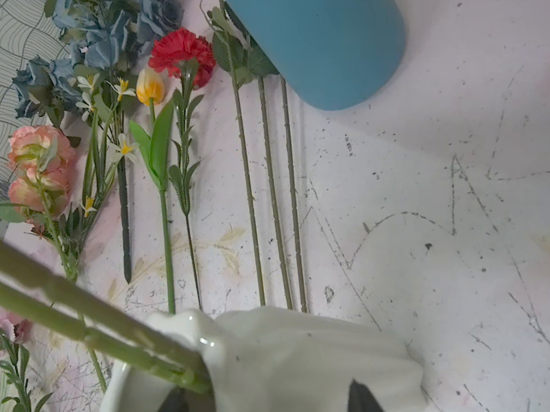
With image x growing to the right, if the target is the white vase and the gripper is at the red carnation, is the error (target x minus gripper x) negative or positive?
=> Positive
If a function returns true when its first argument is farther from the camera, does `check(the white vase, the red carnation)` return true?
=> No
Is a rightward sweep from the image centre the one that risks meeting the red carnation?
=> No
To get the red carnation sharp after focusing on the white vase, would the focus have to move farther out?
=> Yes
